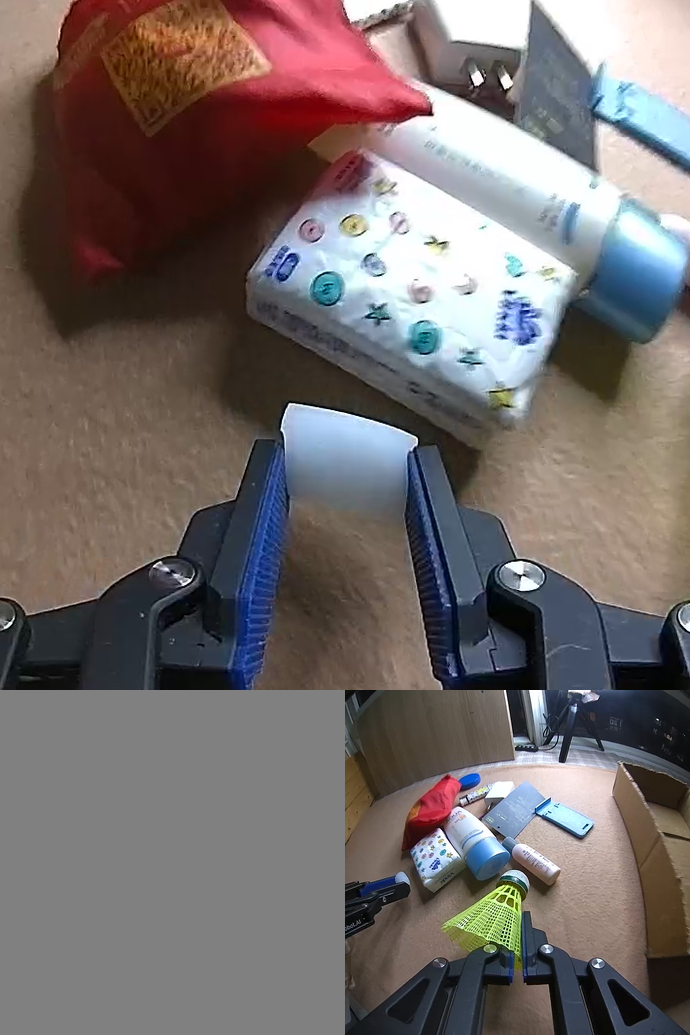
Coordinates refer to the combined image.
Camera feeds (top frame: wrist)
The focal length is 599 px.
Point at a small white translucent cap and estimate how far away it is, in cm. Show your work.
Pixel: (343, 432)
Opposite edges: (333, 509), (353, 415)
Span in the image = sqrt((353 - 333)^2 + (509 - 415)^2) = 96 px
Physical span ≈ 2.0 cm
Depth = focal length * physical span / span in the image = 599 * 2.0 / 96 = 12.5 cm
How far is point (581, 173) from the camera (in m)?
0.173
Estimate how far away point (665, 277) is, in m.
0.160
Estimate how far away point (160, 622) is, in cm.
6.6
